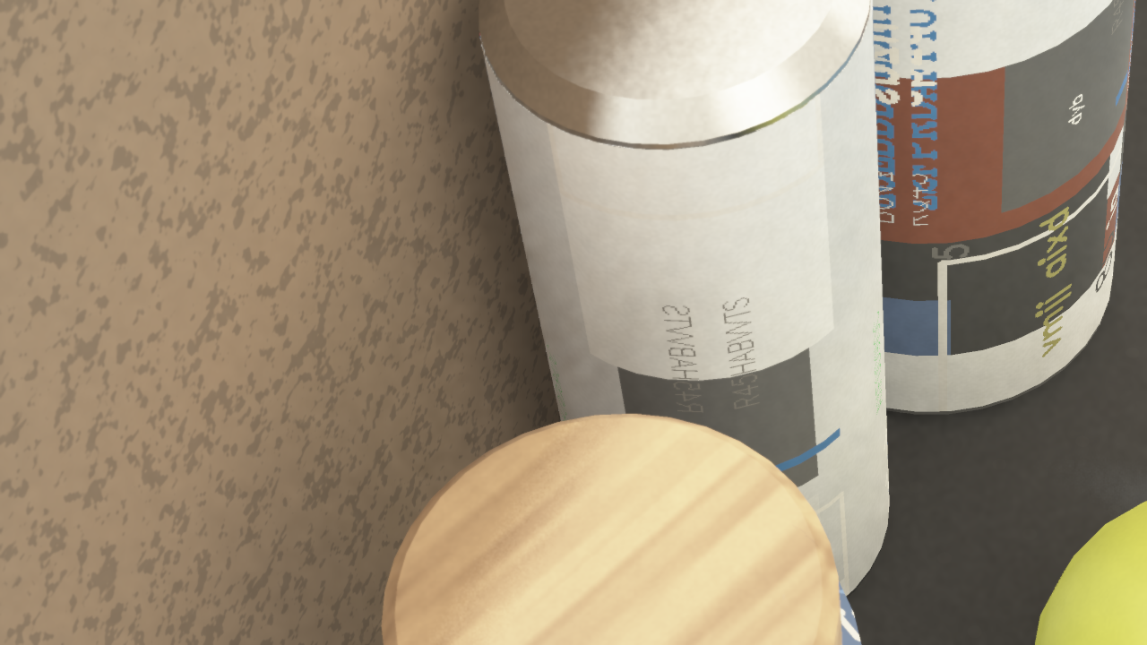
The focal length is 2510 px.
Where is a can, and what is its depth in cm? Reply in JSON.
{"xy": [709, 227], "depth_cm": 33.5}
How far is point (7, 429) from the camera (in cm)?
28.1
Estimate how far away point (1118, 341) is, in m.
0.45
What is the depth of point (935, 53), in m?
0.37
